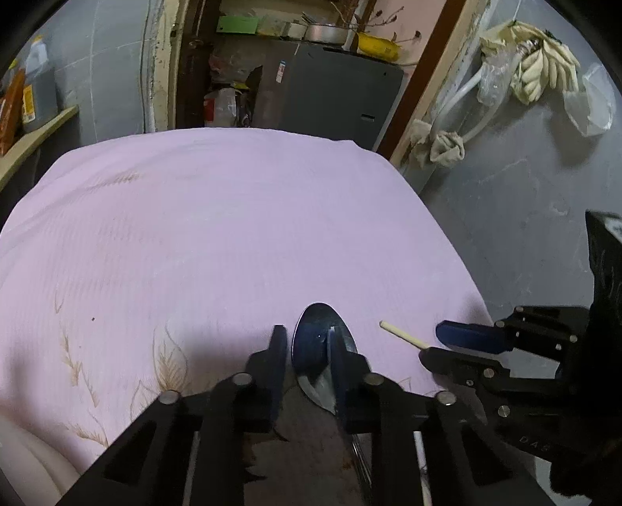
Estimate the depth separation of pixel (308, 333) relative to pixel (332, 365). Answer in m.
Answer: 0.026m
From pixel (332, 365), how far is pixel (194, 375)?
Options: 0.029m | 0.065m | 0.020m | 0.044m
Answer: 0.065m
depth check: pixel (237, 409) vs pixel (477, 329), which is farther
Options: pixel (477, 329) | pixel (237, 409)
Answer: pixel (477, 329)
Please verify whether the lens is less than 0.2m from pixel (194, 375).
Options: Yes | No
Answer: Yes
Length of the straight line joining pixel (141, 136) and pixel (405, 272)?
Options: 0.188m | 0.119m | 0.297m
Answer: 0.297m
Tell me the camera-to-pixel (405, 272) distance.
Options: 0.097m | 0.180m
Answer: 0.180m
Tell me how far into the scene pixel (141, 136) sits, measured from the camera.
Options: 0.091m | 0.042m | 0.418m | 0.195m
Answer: 0.195m
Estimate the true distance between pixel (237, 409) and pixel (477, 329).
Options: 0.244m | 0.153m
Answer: 0.153m
